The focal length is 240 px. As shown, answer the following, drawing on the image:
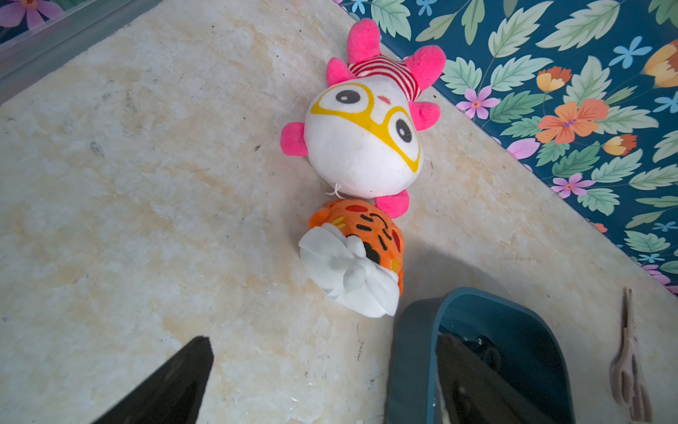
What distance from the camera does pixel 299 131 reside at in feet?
0.743

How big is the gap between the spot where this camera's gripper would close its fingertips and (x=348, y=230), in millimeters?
108

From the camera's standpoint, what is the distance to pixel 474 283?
0.301 meters

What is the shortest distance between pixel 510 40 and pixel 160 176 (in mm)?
464

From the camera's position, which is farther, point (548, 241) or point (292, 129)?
point (548, 241)

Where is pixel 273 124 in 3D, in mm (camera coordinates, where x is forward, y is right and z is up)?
(258, -59, 90)

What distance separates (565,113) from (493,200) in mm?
169

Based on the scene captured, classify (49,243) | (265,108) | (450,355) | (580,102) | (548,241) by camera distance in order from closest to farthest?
(450,355) < (49,243) < (265,108) < (580,102) < (548,241)

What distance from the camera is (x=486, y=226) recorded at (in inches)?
13.45

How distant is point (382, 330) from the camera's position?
23.8 cm

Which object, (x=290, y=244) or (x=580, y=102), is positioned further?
(x=580, y=102)

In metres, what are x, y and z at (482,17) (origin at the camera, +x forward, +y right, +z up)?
(0.328, 0.214, 0.253)

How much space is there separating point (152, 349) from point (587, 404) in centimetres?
51.9

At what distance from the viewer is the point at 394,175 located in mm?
212

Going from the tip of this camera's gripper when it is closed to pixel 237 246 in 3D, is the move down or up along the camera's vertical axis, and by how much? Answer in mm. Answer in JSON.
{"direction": "up", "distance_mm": 23}

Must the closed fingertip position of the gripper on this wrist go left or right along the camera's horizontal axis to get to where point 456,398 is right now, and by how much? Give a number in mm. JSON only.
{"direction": "right", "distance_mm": 45}

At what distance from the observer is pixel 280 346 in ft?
0.661

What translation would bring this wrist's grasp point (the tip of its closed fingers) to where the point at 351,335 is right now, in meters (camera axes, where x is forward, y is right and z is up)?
(0.130, 0.022, -0.058)

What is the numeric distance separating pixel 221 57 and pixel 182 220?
176 mm

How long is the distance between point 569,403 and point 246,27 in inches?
19.11

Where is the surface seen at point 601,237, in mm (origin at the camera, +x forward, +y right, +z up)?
(458, 531, -43)

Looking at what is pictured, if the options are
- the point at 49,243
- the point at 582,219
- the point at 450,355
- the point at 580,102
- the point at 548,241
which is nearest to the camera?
the point at 450,355

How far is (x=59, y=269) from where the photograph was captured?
165mm

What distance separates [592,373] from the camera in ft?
1.107

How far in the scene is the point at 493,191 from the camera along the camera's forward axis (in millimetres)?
372

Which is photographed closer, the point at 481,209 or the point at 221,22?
the point at 221,22

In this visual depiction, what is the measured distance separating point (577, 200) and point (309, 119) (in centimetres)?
56.4
